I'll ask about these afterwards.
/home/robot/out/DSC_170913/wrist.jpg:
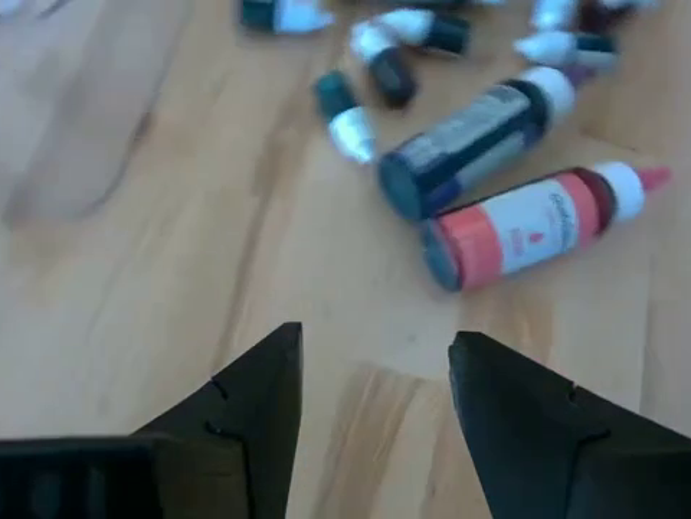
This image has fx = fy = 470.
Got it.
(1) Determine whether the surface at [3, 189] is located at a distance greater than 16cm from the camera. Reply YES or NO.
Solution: YES
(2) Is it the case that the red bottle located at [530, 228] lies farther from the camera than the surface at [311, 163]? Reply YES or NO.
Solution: NO
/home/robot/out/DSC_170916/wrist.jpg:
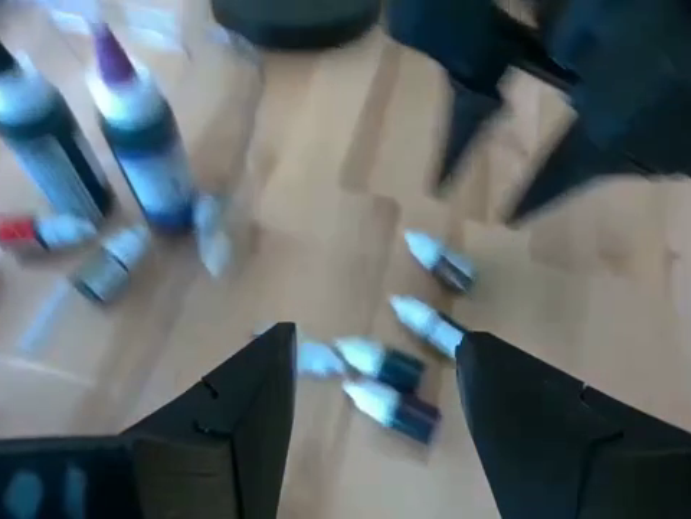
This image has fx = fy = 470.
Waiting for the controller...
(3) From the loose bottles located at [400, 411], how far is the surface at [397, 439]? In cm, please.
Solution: 1.8
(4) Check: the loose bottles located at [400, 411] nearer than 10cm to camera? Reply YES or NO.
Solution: NO
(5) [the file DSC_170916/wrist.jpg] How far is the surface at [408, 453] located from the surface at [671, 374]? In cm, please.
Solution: 15.9
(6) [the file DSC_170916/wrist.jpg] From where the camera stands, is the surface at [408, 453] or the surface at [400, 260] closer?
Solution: surface at [408, 453]
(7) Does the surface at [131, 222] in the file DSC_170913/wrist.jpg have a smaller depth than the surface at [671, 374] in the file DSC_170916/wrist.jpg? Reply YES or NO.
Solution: YES
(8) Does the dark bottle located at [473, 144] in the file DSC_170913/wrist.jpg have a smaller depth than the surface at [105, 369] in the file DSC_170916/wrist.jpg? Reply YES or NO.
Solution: YES
